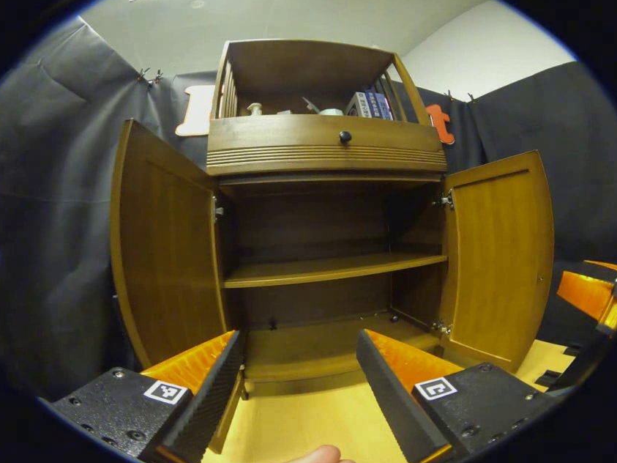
Input: Along the viewing direction, how far away is the open shoe cabinet seen at [326, 152]?
1: 0.441 m 2: 0.260 m
Output: 1
Input: Depth estimate for the spot at [272, 182], please.
1: 1.894 m 2: 0.440 m 3: 0.913 m
Output: 2
Input: Tell me which of the spot at [165, 341] and the spot at [295, 329] is more distant from the lens.
1: the spot at [295, 329] 2: the spot at [165, 341]
Output: 1
Input: The spot at [371, 272] closer than the spot at [148, 179]?
1: Yes 2: No
Output: 2
